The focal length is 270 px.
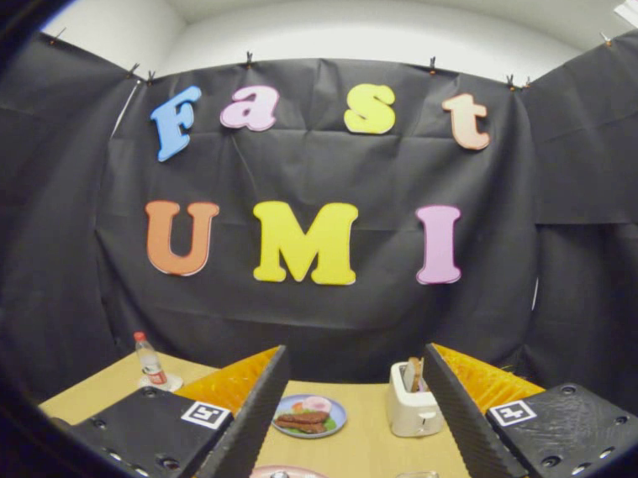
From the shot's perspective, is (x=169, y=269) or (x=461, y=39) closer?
(x=169, y=269)

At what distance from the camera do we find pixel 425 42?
3.133 feet

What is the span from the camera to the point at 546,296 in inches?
26.90

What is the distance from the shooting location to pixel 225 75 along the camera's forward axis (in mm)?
951

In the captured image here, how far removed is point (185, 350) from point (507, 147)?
5.122 feet

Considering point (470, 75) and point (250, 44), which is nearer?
point (470, 75)

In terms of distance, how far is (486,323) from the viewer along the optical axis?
2.681 feet

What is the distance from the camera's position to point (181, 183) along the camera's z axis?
3.041 ft

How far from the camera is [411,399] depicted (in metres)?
0.447

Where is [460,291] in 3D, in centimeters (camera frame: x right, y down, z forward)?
(49.3, 22.3, 85.2)

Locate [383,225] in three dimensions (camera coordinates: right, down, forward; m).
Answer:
(0.213, -0.051, 0.878)

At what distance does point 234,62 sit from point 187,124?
0.424m

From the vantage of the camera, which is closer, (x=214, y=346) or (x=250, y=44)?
(x=214, y=346)

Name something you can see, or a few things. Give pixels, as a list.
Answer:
- red cap (139,337)

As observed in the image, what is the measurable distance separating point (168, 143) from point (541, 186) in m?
1.523

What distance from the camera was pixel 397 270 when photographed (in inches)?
33.74

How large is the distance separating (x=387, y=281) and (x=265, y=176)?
577 mm

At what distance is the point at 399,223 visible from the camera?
87.6 centimetres
